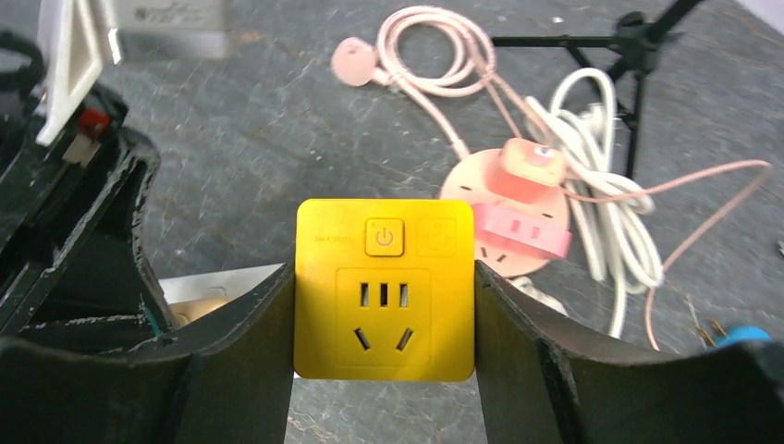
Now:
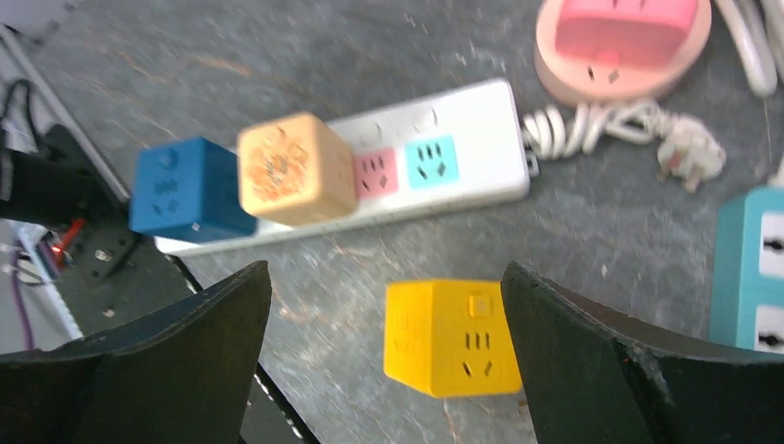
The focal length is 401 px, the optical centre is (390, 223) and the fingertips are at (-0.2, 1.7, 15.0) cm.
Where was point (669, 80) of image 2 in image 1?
[540, 266]
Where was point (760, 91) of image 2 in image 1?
[597, 278]
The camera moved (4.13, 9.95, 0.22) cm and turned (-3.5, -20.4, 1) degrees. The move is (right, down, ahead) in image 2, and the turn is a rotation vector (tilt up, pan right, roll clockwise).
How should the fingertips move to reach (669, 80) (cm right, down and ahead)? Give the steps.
In image 1: (540, 266)
Lens distortion: small
Without the rotation = (540, 266) rotated by (3.5, 20.4, -1) degrees = (737, 244)
Shift in y = 244 - 80 = 164 px
Pixels from centre = 244 - 223 = 21 px
Depth = (focal length * move down - pixels from centre * move ahead) / shift = (401 * 9.95 - 21 * 0.22) / 164 = (3989.95 - 4.62) / 164 = 3985.33 / 164 = 24.3 cm
Right of the camera ~ 17.2 cm
Down from the camera ~ -8.8 cm
From the fingertips = (right, down, depth) - fingertips = (17.2, -8.8, 24.3) - (-0.2, 1.7, 15.0) = (17.4, -10.5, 9.3) cm
Between the fingers? no
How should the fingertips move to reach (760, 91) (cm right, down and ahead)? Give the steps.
In image 1: (597, 278)
Lens distortion: small
Without the rotation = (597, 278) rotated by (3.5, 20.4, -1) degrees = (829, 260)
Shift in y = 260 - 91 = 169 px
Pixels from centre = 260 - 223 = 37 px
Depth = (focal length * move down - pixels from centre * move ahead) / shift = (401 * 9.95 - 37 * 0.22) / 169 = (3989.95 - 8.14) / 169 = 3981.81 / 169 = 23.6 cm
Right of the camera ~ 22.0 cm
Down from the camera ~ -7.9 cm
From the fingertips = (right, down, depth) - fingertips = (22.0, -7.9, 23.6) - (-0.2, 1.7, 15.0) = (22.2, -9.6, 8.6) cm
Between the fingers? no
